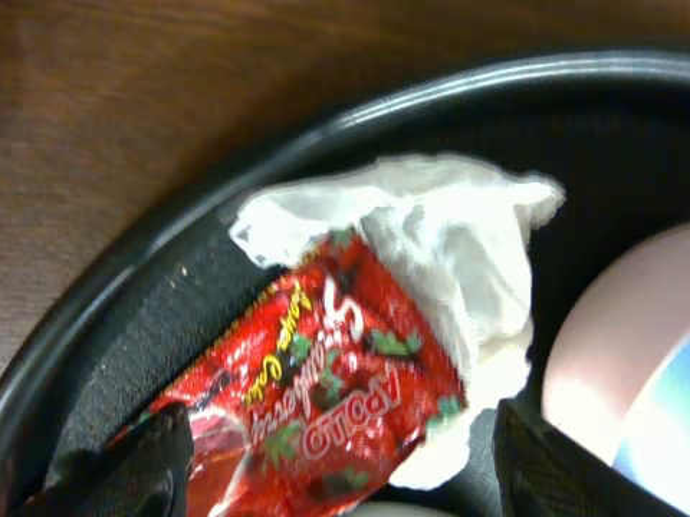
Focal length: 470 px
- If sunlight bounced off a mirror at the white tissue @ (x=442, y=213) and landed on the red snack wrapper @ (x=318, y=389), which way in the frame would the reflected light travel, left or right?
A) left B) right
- A)
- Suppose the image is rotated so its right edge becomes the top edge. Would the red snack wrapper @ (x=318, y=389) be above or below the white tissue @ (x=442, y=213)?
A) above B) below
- B)
